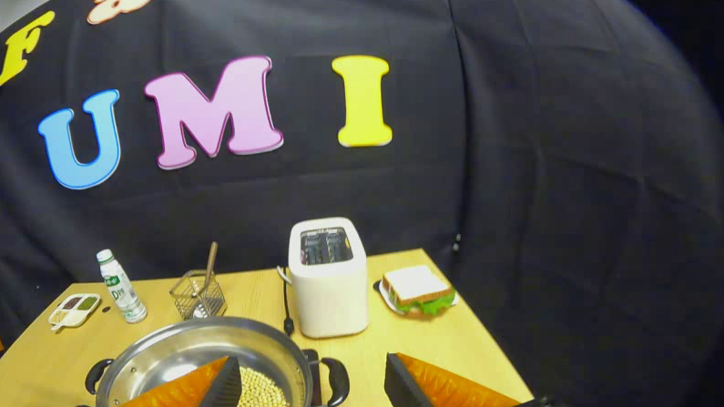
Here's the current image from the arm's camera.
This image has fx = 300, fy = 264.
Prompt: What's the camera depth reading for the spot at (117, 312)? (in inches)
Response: Estimated at 19.9 inches.

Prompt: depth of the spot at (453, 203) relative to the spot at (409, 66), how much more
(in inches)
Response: 7.8 inches more distance.

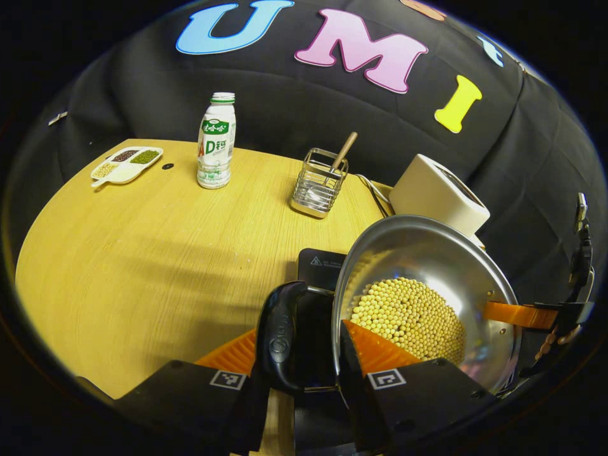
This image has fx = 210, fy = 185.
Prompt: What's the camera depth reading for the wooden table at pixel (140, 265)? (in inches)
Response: Estimated at 7.8 inches.

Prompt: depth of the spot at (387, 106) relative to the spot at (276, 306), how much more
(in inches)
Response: 14.9 inches more distance.

